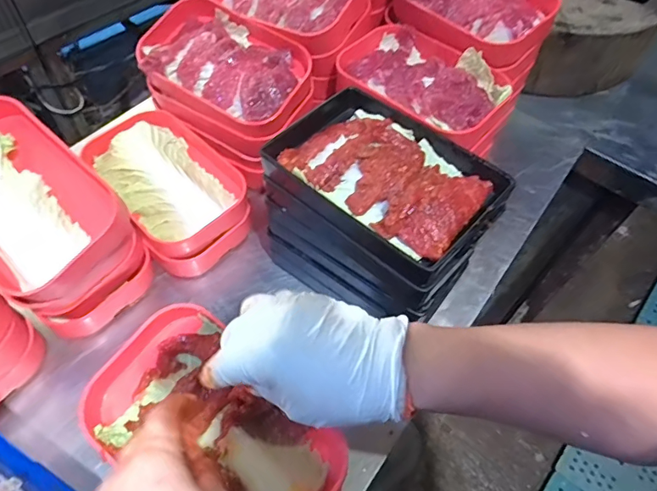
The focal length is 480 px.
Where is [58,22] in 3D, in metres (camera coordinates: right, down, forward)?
(-0.623, -0.514, 1.109)

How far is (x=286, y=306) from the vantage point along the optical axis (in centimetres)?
29.0

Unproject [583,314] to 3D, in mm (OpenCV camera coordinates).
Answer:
(779, 211, 1486)

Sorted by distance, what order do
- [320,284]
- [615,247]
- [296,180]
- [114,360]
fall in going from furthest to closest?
[615,247], [320,284], [296,180], [114,360]

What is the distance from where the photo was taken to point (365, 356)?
27.7cm

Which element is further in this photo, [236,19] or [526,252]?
[526,252]

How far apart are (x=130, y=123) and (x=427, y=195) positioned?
380 millimetres

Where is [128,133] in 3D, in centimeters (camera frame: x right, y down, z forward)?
(-23.3, -13.1, 56.2)

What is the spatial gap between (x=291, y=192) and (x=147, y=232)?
0.188 m

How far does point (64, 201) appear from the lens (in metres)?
0.446

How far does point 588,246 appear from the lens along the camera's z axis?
0.836m

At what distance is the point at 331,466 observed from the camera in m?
0.368

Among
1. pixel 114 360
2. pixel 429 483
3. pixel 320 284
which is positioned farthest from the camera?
pixel 429 483

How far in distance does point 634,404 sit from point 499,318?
0.809m

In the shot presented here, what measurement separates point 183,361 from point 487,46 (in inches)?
17.57

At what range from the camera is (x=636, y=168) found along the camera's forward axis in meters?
0.685

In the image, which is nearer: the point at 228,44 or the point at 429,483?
the point at 228,44

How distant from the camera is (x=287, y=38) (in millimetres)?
552

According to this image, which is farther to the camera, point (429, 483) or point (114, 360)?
point (429, 483)

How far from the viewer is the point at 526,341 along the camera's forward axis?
28.5 centimetres

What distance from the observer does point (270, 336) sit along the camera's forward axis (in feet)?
0.898

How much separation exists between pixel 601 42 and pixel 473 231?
48.0 cm

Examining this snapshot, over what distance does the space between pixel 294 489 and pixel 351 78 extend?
414 millimetres
